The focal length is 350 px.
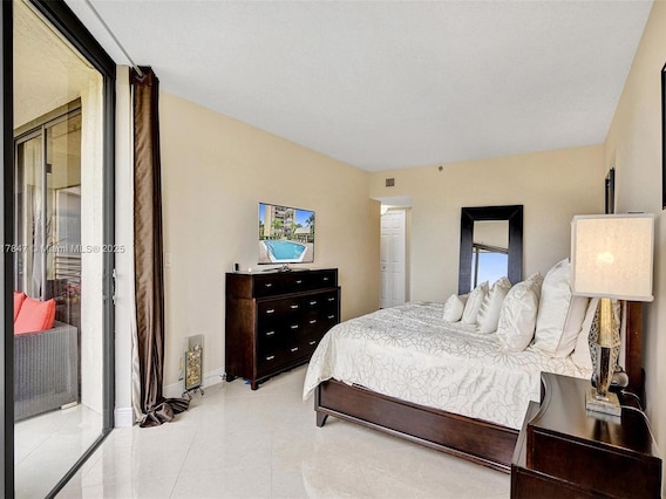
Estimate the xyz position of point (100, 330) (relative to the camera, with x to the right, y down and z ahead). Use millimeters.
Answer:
(-1637, 576, 2586)

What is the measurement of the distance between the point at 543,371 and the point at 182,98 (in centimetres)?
342

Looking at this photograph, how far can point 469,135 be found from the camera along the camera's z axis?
390cm

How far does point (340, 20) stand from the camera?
6.52 ft

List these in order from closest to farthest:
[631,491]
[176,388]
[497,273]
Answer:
[631,491] < [176,388] < [497,273]

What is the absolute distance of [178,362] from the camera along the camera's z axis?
3.15 meters

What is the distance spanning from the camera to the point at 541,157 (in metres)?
4.43

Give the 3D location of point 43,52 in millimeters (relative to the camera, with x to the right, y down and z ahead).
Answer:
(-1580, -1084, 2023)

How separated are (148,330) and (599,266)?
112 inches

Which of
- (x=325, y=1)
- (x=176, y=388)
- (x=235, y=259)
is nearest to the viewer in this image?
(x=325, y=1)

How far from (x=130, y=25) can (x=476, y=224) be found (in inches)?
170

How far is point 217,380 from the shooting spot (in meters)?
3.48

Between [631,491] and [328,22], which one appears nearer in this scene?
[631,491]

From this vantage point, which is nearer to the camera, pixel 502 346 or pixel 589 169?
pixel 502 346

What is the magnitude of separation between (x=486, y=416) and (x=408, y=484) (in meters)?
0.59

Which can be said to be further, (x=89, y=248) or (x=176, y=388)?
(x=176, y=388)

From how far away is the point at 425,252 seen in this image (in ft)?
17.4

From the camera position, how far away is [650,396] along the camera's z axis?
1611 millimetres

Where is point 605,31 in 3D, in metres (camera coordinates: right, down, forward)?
(1.60, -1.28, 2.00)

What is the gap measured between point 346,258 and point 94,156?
3.48 m

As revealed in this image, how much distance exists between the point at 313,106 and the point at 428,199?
2696 millimetres

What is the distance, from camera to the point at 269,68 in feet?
8.40

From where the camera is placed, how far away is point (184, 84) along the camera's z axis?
9.56 feet
